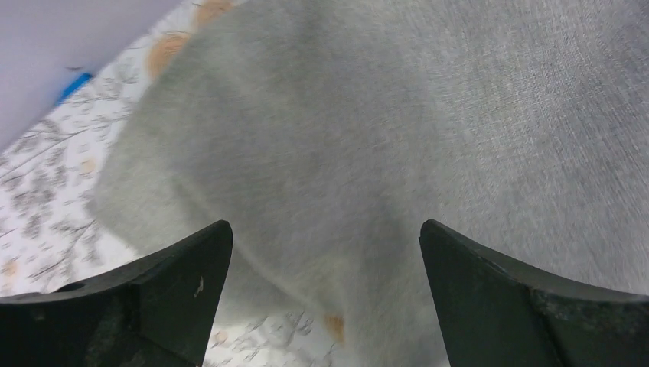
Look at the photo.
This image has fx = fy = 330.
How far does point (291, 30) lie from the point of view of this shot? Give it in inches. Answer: Depth: 8.2 inches.
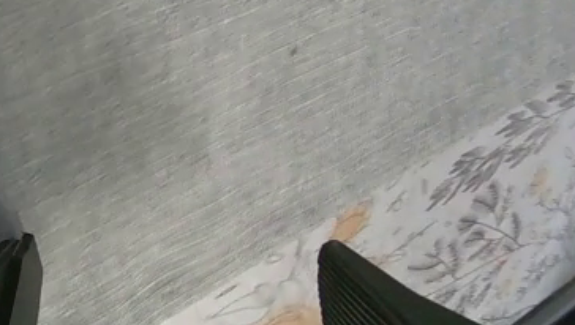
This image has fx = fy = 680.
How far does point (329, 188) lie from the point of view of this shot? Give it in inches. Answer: Depth: 8.5 inches.
